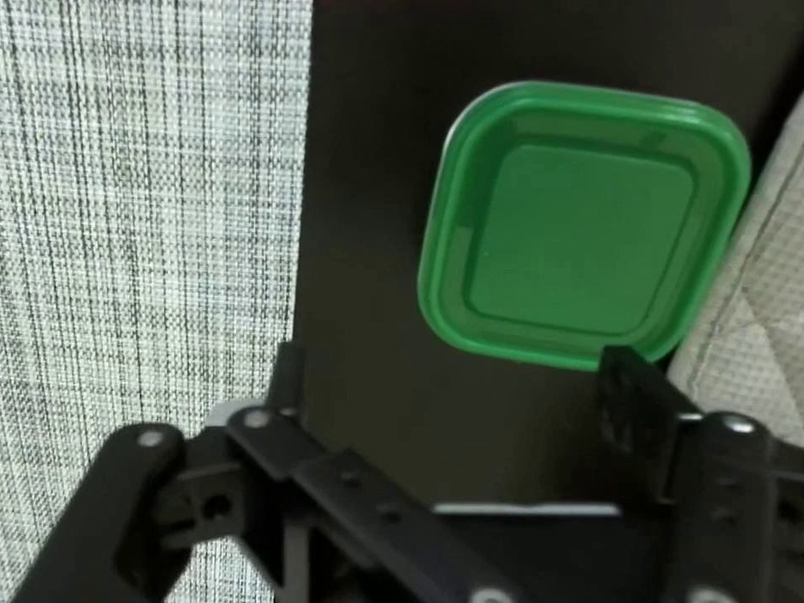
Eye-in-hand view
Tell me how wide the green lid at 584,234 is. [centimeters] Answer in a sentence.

A grasp on the green lid at 584,234 requires a jaw opening of about 9.5 centimeters.

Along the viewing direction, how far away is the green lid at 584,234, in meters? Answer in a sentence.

The camera sees the green lid at 584,234 at a depth of 0.198 meters.

